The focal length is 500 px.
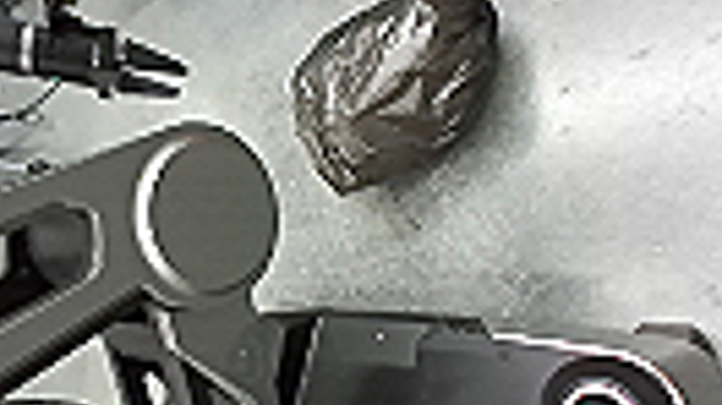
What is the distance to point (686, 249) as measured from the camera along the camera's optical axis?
1.958 ft

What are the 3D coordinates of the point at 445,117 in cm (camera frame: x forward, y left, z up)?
(72.2, -12.5, 12.5)

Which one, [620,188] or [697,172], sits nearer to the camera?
[697,172]

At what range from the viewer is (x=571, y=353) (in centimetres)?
40.0

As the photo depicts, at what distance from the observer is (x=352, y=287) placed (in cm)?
90.6

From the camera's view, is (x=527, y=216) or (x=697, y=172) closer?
(x=697, y=172)

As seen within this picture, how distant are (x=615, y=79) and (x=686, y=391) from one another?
1.565 ft

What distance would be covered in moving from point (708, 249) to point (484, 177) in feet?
1.03

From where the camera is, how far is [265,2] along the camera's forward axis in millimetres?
1303

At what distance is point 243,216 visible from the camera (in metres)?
0.34

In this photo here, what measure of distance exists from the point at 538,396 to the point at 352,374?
241 mm

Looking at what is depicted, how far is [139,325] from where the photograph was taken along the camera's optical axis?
1.172 ft

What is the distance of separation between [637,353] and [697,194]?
0.33 m

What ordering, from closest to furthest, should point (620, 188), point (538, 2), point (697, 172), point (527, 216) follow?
point (697, 172) < point (620, 188) < point (527, 216) < point (538, 2)

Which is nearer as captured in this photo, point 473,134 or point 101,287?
point 101,287

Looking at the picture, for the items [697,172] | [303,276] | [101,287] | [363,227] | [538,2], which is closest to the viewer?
[101,287]

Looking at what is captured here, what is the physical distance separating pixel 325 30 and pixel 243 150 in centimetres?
84.6

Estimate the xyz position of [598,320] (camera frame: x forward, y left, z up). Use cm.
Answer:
(63.8, -31.1, -15.4)

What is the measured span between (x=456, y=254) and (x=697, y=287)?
322 millimetres

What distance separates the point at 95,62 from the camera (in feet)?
1.85

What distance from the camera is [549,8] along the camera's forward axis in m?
0.78

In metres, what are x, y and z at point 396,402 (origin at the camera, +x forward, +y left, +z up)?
(0.526, -0.038, -0.213)

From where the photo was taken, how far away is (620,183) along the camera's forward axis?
66.0cm
